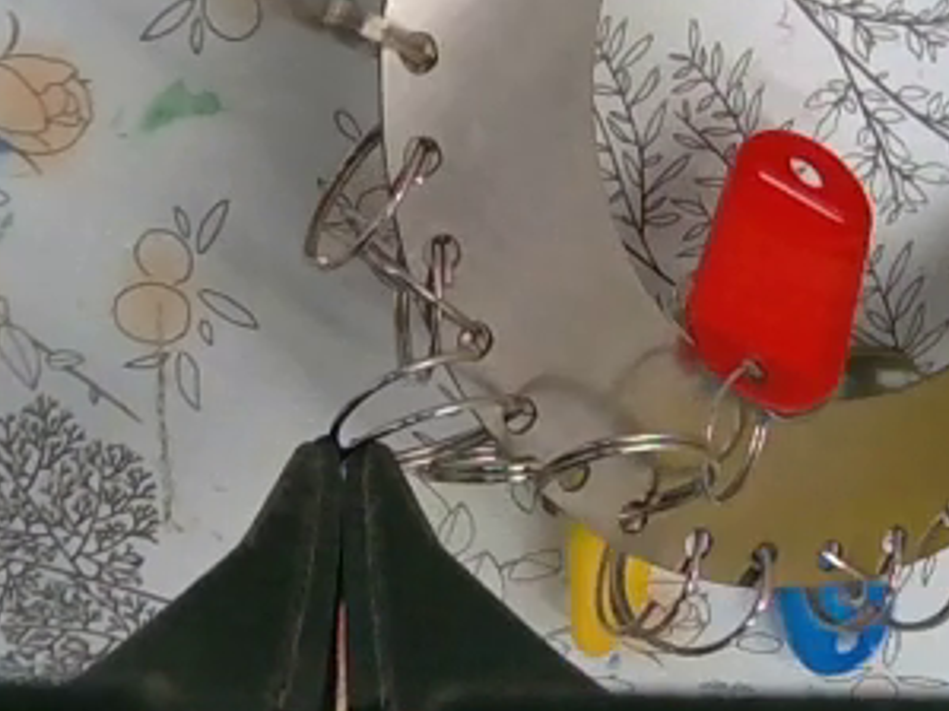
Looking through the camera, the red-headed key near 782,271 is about 157 mm away.
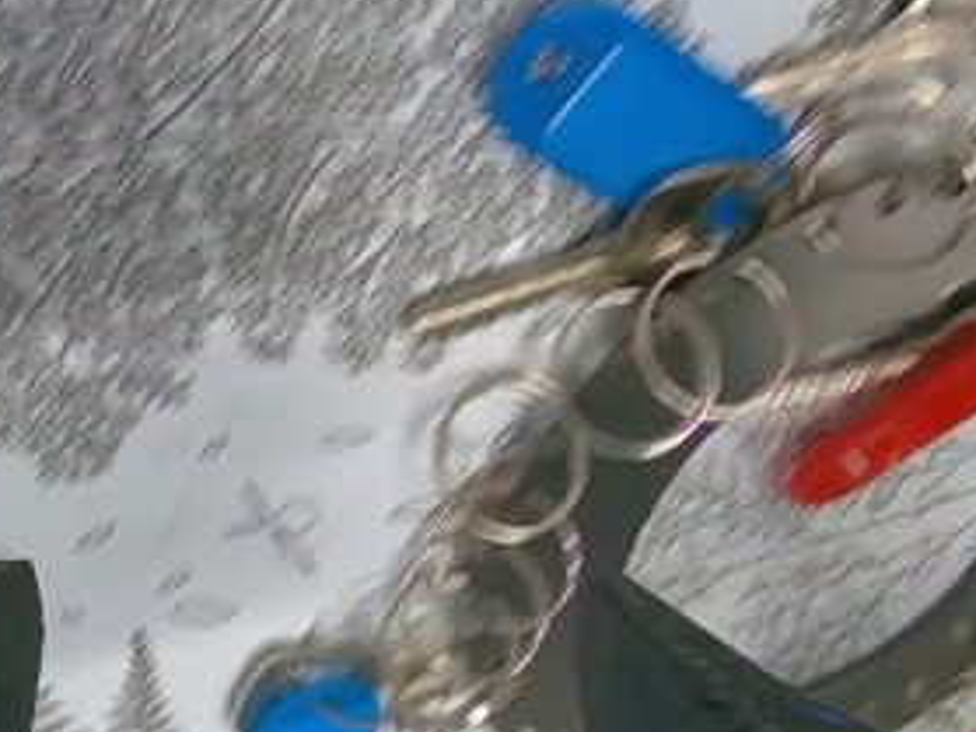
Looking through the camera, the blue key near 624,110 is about 173 mm away.
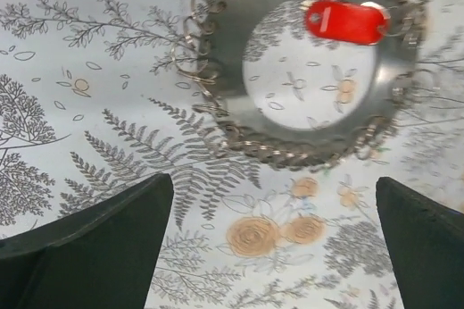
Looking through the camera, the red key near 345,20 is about 207 mm away.
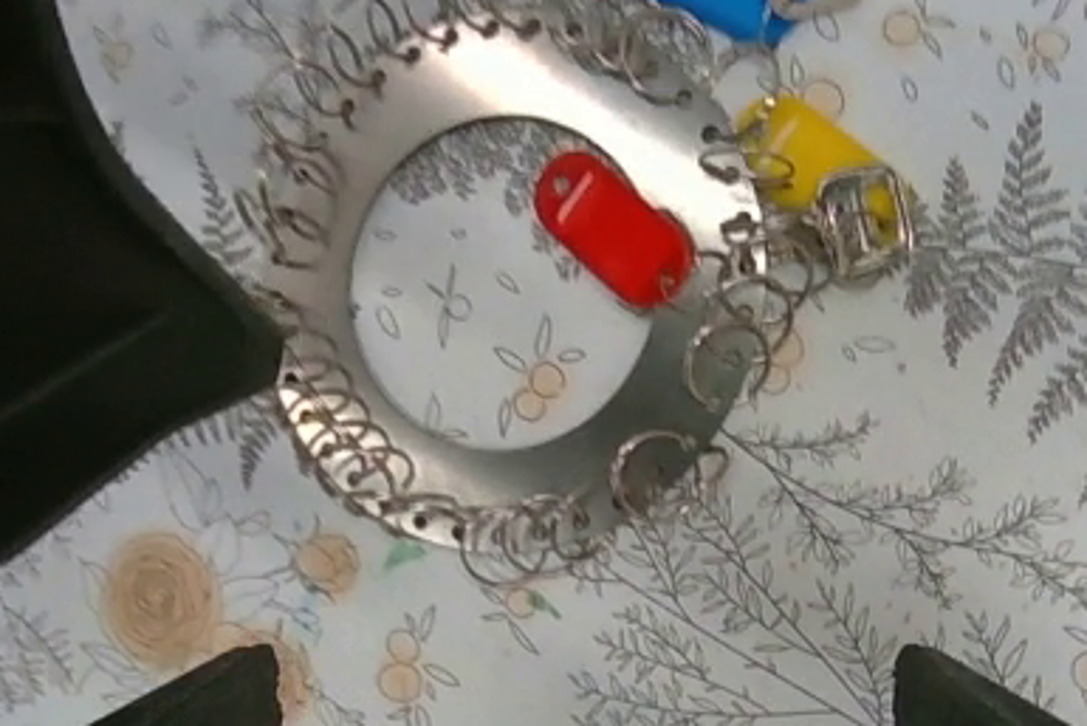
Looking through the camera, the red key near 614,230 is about 276 mm away.
